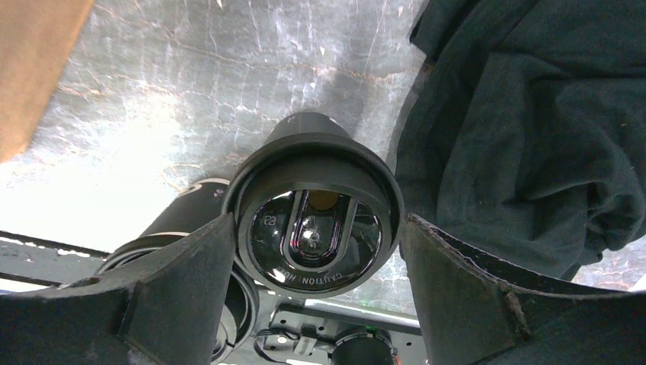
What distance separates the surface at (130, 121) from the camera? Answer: Around 24.1 centimeters
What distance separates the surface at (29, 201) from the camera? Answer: Around 26.3 centimeters
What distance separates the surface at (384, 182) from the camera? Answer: Around 14.3 centimeters
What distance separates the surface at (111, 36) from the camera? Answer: Around 21.5 centimeters
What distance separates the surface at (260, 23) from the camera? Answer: Around 21.8 centimeters
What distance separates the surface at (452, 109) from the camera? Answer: Around 22.8 centimeters
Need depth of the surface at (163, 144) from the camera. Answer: Around 25.0 centimeters
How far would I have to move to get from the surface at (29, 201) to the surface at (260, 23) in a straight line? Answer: Around 23.5 centimeters
